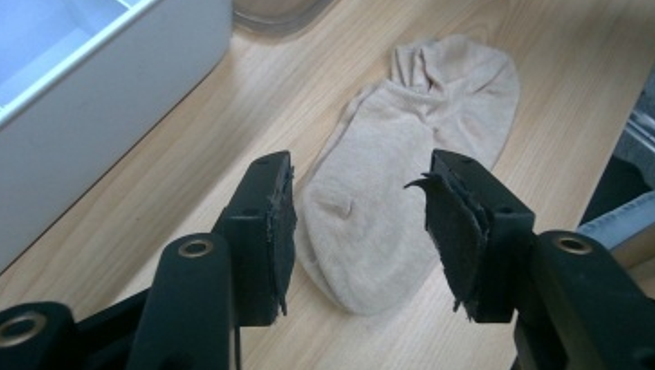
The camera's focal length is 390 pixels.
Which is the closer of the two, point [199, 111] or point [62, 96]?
Point [62, 96].

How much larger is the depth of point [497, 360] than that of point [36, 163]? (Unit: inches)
About 2.2 inches.

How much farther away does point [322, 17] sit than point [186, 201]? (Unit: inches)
About 2.1 inches.

